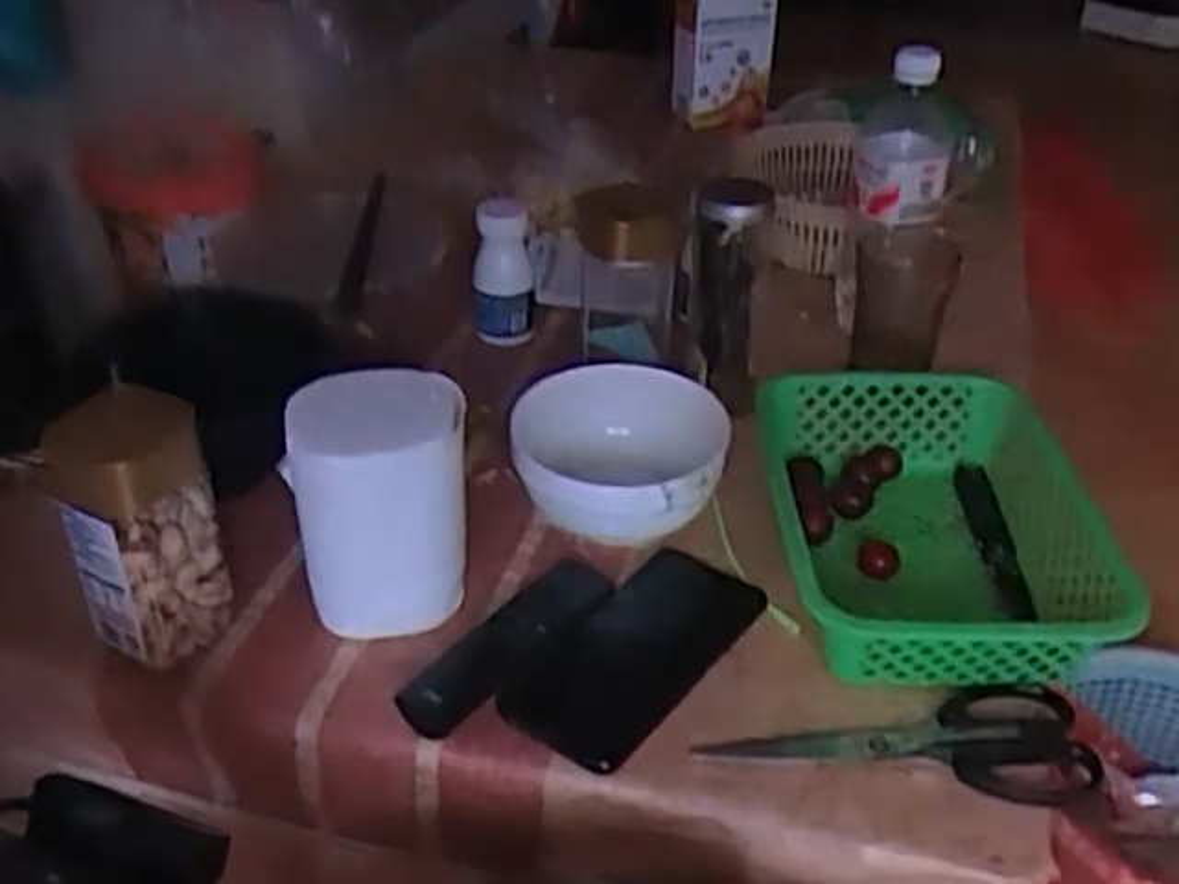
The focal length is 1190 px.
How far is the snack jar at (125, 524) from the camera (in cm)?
63.6
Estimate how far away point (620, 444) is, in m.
0.73
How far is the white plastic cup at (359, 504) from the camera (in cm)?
68.3
